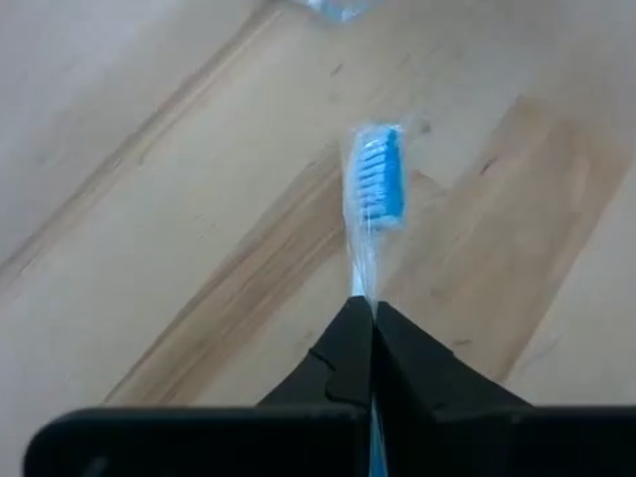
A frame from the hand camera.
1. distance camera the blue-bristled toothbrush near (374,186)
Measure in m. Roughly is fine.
0.14
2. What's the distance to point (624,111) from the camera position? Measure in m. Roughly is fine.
0.15
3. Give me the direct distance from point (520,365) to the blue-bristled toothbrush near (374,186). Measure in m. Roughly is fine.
0.07
